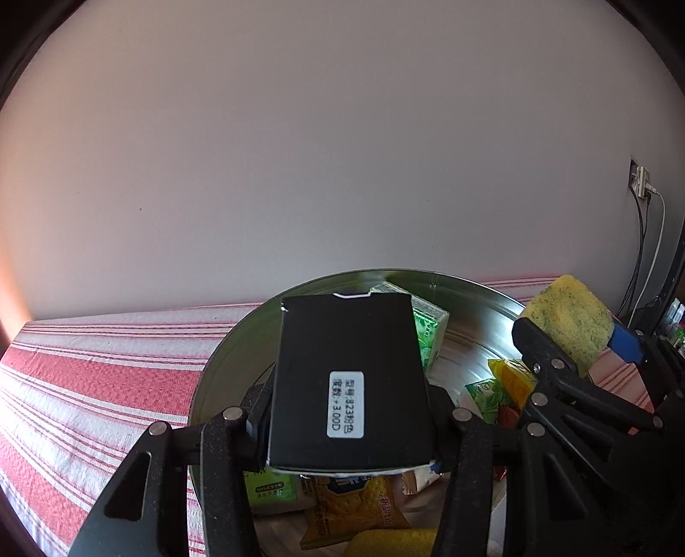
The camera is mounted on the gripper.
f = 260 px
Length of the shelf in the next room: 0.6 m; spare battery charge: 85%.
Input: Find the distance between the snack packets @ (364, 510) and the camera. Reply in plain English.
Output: Its depth is about 4.2 inches.
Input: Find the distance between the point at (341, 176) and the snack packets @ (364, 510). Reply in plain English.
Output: roughly 11.0 inches
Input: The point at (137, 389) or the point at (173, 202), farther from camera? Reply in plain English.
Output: The point at (173, 202) is deeper.
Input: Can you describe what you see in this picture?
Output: Black gripper fingers hold a black box with a white label over a round metal bowl of colourful packets, while a second gripper at the right holds a yellow sponge-like object, with a striped cloth below and a plain wall behind.
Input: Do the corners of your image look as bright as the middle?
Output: No, dark curved edges make the corners look black.
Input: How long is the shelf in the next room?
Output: 0.6 m
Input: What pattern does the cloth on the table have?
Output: It has red and white stripes.
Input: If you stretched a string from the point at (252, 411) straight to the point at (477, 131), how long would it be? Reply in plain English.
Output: About 13.0 inches apart.
